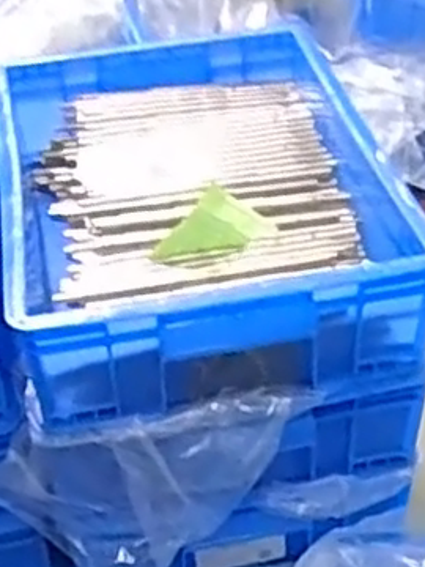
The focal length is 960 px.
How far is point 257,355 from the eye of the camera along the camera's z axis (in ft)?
2.277

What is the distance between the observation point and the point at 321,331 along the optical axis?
0.678 meters

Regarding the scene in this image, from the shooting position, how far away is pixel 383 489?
2.497 feet

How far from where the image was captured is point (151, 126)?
34.93 inches

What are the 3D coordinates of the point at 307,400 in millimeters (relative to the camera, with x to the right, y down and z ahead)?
(70, 86, 704)

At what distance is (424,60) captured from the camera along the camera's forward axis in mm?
1176

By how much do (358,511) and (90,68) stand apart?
19.09 inches

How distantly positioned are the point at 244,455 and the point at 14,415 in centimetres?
17.0

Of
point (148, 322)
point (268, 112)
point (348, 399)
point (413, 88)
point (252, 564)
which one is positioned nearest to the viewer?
point (148, 322)

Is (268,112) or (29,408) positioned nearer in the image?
(29,408)

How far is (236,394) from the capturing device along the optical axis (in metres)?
0.716

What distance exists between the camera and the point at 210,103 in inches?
37.48

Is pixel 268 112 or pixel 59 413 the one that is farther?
pixel 268 112

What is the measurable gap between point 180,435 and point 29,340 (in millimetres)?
127

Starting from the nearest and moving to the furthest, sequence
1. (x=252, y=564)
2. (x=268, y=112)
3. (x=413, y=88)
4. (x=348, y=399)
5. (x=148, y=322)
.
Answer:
(x=148, y=322)
(x=348, y=399)
(x=252, y=564)
(x=268, y=112)
(x=413, y=88)

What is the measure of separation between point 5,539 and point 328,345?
30.6 cm

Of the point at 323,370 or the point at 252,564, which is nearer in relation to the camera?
the point at 323,370

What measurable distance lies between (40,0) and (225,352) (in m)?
0.643

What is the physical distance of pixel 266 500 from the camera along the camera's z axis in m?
0.762

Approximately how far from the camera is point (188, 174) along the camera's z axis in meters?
0.858

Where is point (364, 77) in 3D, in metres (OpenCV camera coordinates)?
(0.175, -0.235, 1.145)

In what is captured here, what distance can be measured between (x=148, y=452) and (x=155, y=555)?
7.8cm

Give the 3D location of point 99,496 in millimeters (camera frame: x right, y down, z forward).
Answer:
(-84, 159, 711)
